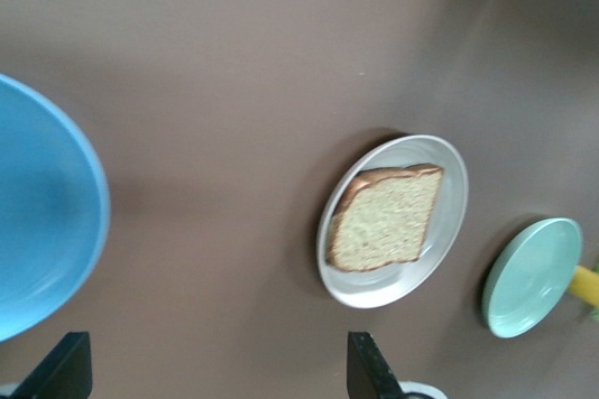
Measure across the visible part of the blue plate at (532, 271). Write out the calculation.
Real size ~ 19.6 cm
Edge pixels: (492, 332), (568, 219)
Size in the image = sqrt((568 - 492)**2 + (332 - 219)**2) = 136 px
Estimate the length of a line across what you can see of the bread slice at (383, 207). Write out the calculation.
Real size ~ 11.3 cm
Edge pixels: (366, 270), (395, 168)
Size in the image = sqrt((395 - 366)**2 + (270 - 168)**2) = 106 px
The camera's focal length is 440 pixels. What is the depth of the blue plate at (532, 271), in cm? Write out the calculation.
Distance = focal length * real size / size in the image = 440 * 19.6 / 136 = 63.4 cm
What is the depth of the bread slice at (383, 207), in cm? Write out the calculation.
Distance = focal length * real size / size in the image = 440 * 11.3 / 106 = 46.9 cm
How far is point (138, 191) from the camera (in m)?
0.343
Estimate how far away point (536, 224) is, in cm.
59.8
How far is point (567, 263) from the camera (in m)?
0.661
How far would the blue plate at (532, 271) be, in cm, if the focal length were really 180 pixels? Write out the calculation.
Distance = focal length * real size / size in the image = 180 * 19.6 / 136 = 25.9 cm
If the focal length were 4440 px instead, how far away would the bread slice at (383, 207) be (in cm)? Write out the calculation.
Distance = focal length * real size / size in the image = 4440 * 11.3 / 106 = 473.3 cm
